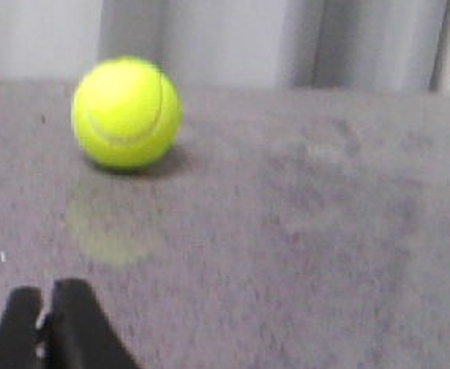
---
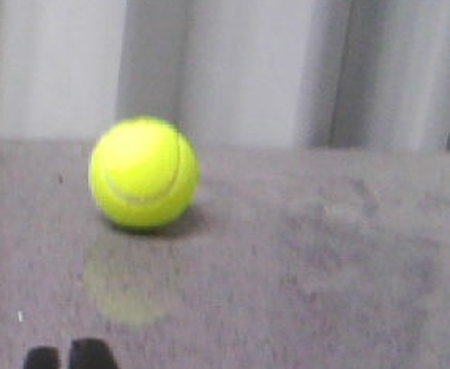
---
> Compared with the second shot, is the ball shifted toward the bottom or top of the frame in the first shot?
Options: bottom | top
top
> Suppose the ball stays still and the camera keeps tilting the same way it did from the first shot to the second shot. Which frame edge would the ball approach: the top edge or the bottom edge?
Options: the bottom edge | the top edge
the bottom edge
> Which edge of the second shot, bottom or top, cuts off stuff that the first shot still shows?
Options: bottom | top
bottom
